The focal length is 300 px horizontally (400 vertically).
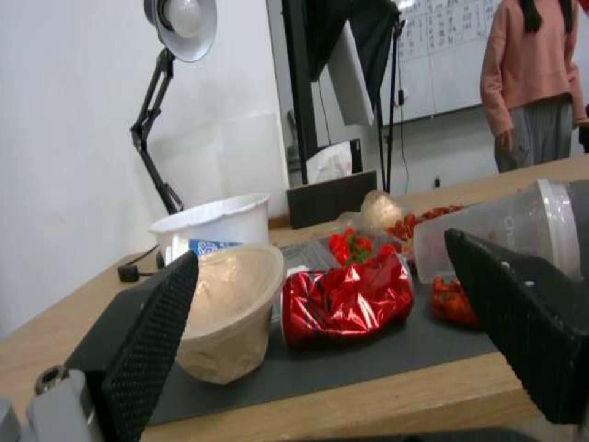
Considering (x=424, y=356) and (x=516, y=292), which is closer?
(x=516, y=292)

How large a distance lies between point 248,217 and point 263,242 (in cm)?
6.5

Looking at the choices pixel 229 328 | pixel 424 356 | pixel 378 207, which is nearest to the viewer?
pixel 229 328

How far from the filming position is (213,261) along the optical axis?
1.282ft

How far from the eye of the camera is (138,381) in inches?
3.15

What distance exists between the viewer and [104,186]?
828 mm

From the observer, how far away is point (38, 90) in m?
0.782

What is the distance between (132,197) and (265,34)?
49.9cm

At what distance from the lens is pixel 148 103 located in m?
0.671

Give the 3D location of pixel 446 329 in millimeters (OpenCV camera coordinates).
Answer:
(139, 72, 278)

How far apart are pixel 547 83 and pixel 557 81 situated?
0.044 metres

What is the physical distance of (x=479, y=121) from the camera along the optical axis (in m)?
2.888

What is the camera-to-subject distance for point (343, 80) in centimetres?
143.5

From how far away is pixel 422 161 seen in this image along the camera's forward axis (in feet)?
9.678

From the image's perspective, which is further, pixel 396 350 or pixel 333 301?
pixel 333 301

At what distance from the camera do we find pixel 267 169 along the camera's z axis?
2.605 ft

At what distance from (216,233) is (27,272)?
773mm

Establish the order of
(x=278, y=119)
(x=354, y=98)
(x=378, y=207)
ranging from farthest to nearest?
(x=354, y=98)
(x=278, y=119)
(x=378, y=207)

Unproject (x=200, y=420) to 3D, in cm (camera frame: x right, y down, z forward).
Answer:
(-7.8, 11.7, 24.0)

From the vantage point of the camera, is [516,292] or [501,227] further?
[501,227]

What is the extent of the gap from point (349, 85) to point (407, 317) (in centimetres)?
122.5

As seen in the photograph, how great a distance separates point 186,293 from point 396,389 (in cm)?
18.5

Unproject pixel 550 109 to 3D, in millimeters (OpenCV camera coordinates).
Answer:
(1366, -477, 1603)
